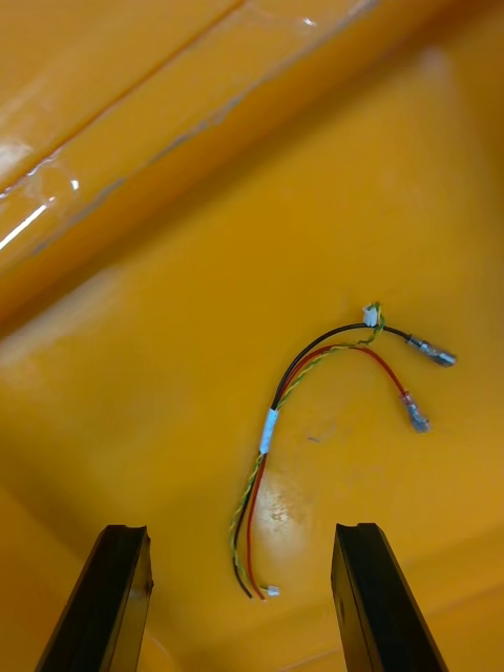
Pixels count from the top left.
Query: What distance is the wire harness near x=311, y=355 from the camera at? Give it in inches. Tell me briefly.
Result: Maybe 7.4 inches.
